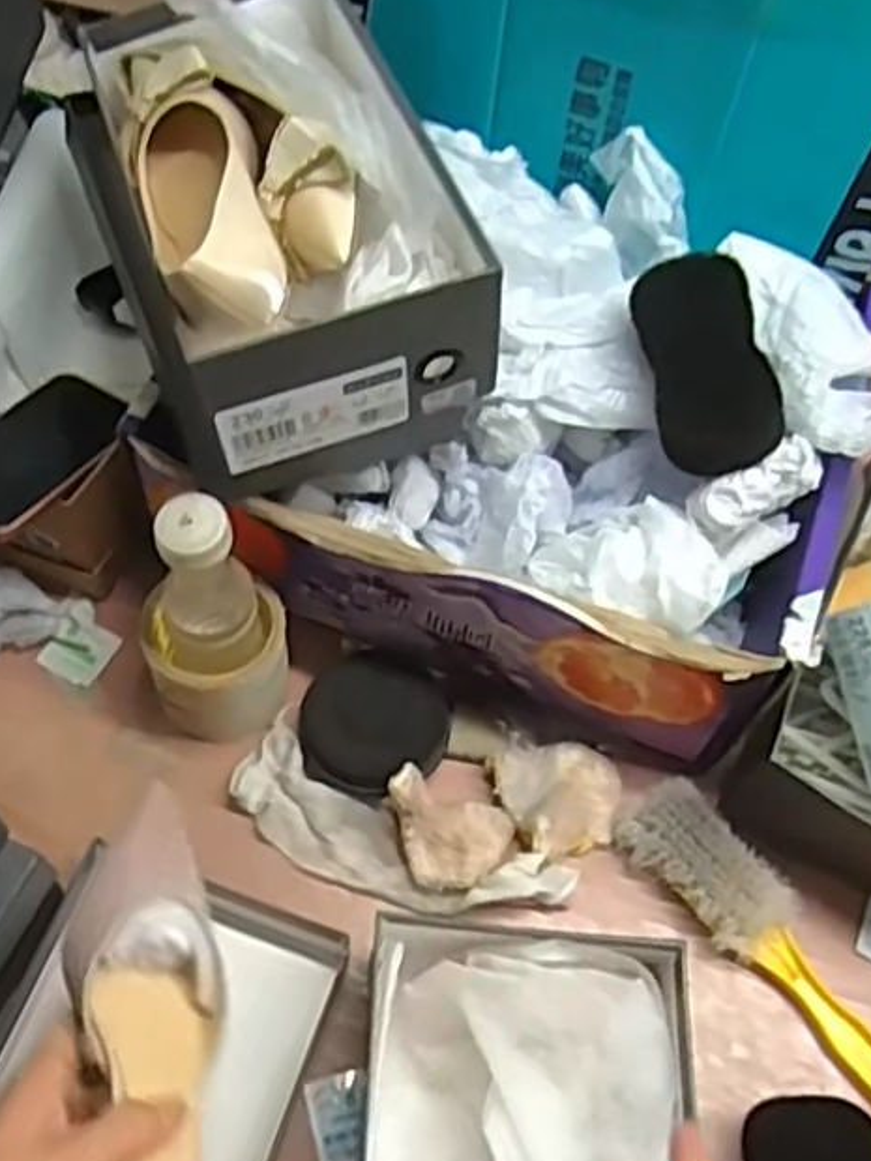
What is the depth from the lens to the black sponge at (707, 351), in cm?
58.0
